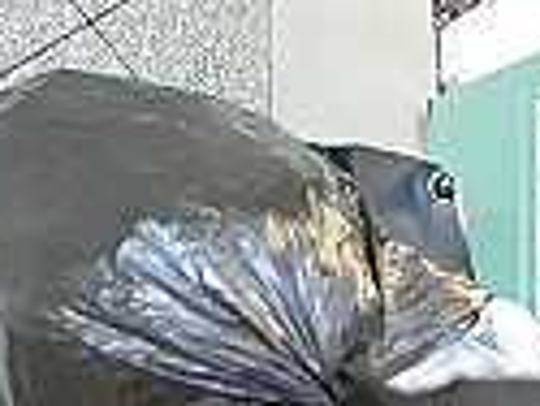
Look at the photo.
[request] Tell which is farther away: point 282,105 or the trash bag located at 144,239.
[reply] point 282,105
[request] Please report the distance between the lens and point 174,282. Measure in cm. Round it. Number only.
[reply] 13
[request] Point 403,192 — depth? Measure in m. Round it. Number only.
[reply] 0.69
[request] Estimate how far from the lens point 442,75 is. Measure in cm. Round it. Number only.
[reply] 137
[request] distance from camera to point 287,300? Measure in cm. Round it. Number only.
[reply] 13
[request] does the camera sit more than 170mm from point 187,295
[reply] no
